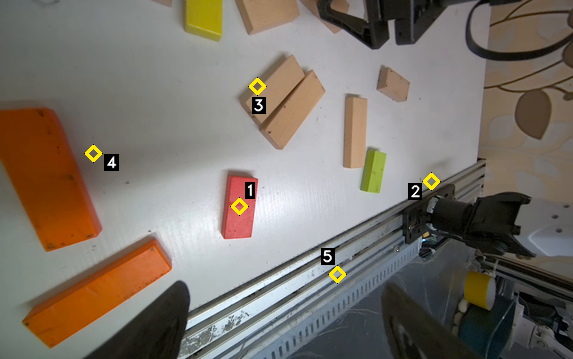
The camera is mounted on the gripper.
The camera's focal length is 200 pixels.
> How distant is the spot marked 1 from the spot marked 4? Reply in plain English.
Looks like 0.120 meters.
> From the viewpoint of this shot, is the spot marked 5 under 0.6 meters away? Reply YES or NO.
YES
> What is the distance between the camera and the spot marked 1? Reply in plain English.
About 0.202 meters from the camera.
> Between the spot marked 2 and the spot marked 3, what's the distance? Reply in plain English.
I'd say 0.411 meters.
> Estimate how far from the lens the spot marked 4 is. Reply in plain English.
The depth is 0.152 meters.
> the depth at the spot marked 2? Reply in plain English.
Its depth is about 0.421 meters.
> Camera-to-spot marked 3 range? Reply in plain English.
0.207 meters, roughly.
